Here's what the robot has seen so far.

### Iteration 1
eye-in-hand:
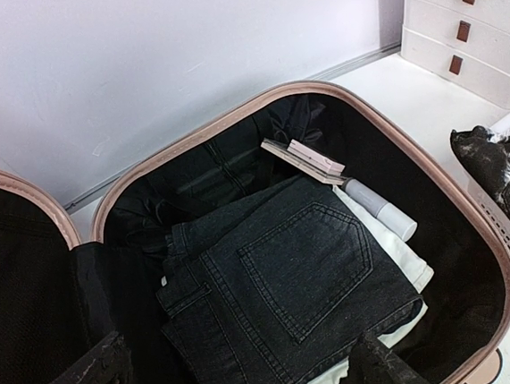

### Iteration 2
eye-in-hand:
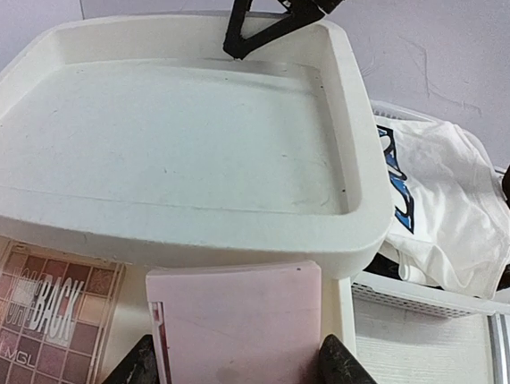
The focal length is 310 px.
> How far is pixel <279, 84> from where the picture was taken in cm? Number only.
20.1
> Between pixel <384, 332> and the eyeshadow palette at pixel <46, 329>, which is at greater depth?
pixel <384, 332>
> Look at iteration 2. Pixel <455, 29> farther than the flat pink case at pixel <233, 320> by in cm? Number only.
28.7
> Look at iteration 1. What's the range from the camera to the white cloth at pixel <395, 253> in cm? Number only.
32.7
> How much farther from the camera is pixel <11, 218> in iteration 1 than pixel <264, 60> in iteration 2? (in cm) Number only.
4.8
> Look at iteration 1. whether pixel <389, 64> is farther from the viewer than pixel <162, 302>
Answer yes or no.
yes
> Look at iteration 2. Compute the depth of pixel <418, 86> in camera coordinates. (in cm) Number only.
44.6
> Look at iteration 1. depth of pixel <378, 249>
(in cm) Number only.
31.1
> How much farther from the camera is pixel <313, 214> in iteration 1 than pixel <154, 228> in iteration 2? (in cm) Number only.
24.7
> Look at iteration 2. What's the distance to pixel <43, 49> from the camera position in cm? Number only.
20.9
